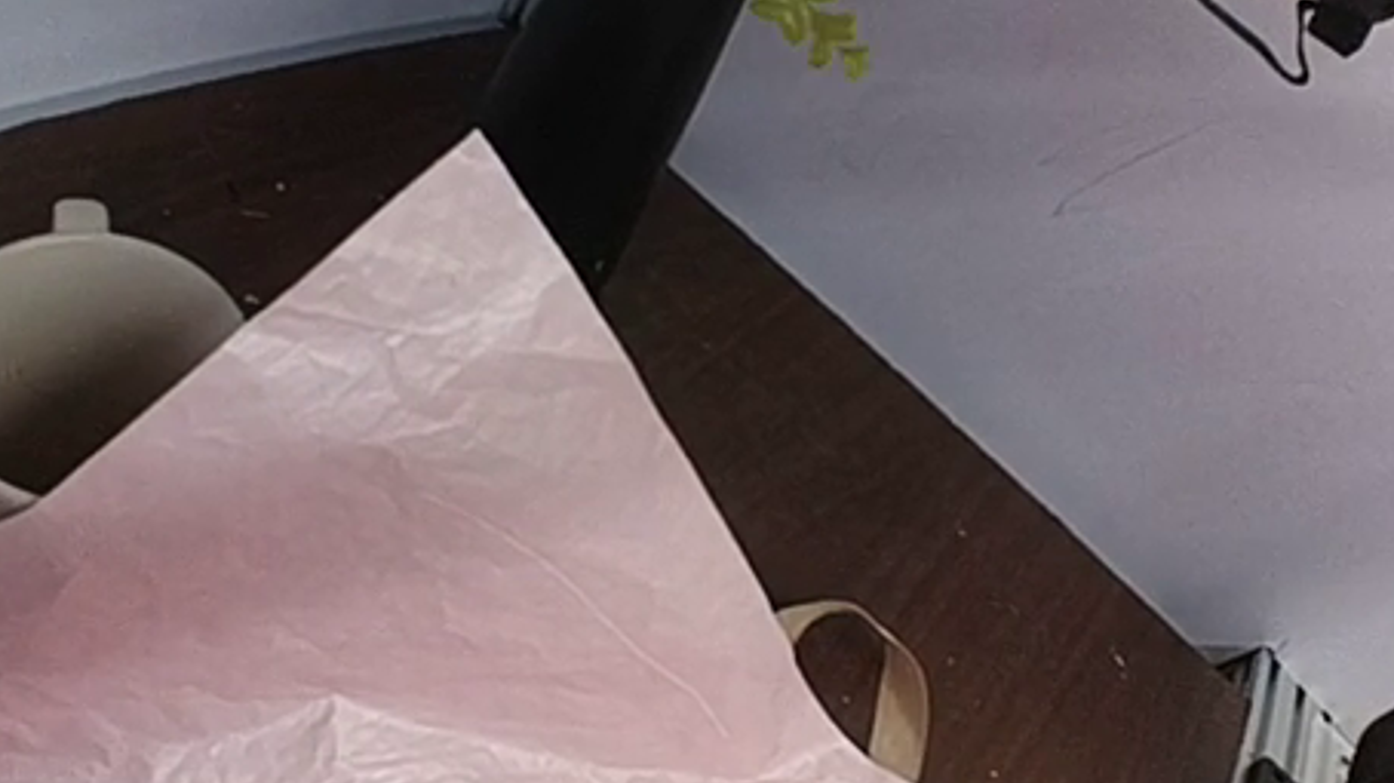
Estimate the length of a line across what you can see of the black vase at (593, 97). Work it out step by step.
True span ≈ 8.1 cm
Edge pixels: (507, 53), (676, 139)
Span in the image = √((676 − 507)² + (139 − 53)²) = 190 px
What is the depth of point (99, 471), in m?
0.20
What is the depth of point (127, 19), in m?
0.48
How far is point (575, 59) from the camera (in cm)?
39.3
